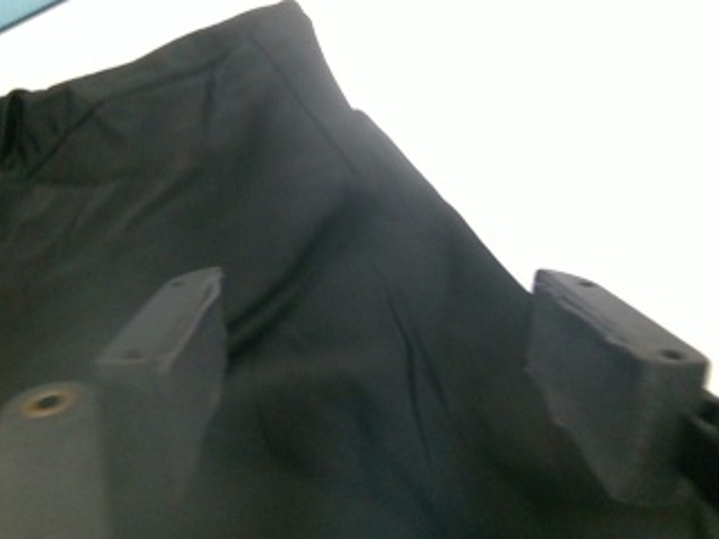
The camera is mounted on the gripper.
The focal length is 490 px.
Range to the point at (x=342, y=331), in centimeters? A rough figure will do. About 16 centimeters from the camera.
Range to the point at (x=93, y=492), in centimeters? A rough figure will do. About 5 centimeters from the camera.
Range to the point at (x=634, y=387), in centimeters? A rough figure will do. About 7 centimeters from the camera.
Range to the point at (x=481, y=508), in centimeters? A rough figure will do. About 11 centimeters from the camera.
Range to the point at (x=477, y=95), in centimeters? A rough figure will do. About 23 centimeters from the camera.
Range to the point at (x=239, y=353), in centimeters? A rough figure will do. About 16 centimeters from the camera.
